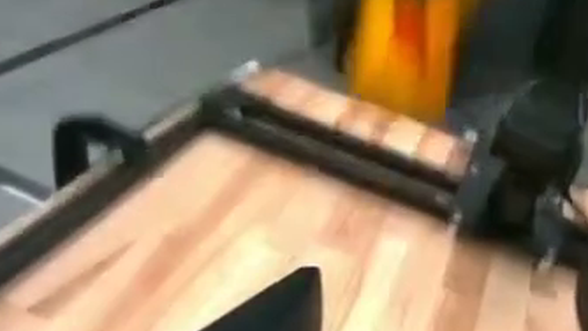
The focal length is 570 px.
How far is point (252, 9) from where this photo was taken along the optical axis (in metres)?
3.637

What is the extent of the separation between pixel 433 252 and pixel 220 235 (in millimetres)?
219

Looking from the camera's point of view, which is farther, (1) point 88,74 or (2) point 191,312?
(1) point 88,74

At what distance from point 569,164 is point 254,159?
1.149 feet

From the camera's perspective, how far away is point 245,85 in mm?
794

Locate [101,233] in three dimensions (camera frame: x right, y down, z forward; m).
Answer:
(-0.170, 0.062, 0.547)

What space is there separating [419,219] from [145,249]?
28.9cm

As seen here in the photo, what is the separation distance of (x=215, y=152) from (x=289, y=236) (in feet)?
0.522

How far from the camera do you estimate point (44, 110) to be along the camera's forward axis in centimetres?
239.5

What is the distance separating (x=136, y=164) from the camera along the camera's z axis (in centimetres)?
61.9

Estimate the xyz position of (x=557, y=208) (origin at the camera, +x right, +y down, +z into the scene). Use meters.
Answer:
(0.298, 0.049, 0.606)

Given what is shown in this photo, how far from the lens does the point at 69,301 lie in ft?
1.566

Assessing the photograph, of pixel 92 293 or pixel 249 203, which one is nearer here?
pixel 92 293

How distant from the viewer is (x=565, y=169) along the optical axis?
1.799 feet

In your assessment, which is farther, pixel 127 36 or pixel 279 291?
pixel 127 36

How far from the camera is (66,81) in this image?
8.471 feet

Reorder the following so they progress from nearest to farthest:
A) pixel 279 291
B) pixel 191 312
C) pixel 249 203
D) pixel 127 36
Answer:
pixel 279 291 < pixel 191 312 < pixel 249 203 < pixel 127 36

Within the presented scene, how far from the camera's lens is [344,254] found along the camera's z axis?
0.568m

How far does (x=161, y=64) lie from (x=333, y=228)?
2406 mm

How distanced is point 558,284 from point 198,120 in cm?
45.5

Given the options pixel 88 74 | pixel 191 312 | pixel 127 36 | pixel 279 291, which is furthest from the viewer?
pixel 127 36

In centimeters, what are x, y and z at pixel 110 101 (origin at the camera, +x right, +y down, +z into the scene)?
(-73.8, -26.0, 252.0)

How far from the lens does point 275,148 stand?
70.1 centimetres
